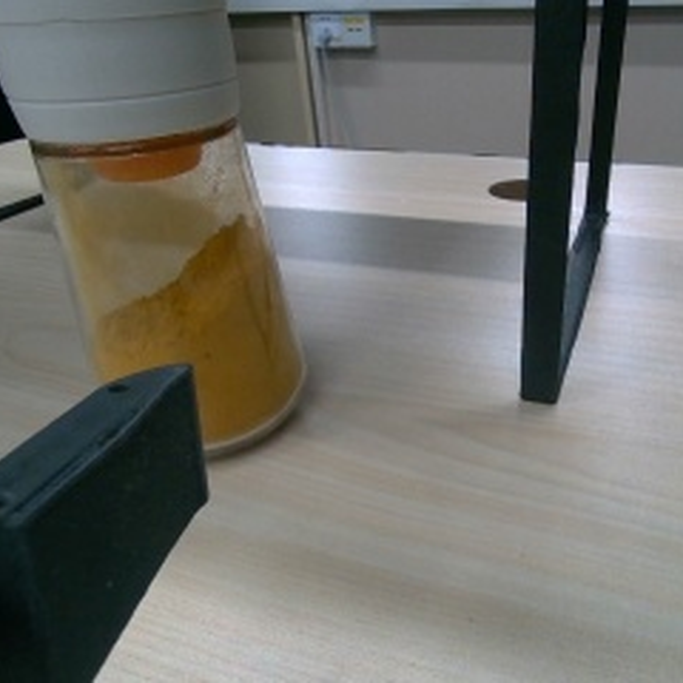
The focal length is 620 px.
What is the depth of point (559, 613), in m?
0.10
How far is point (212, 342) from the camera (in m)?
0.11
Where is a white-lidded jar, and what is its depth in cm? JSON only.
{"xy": [115, 66], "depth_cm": 8.6}
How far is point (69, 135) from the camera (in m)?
0.09
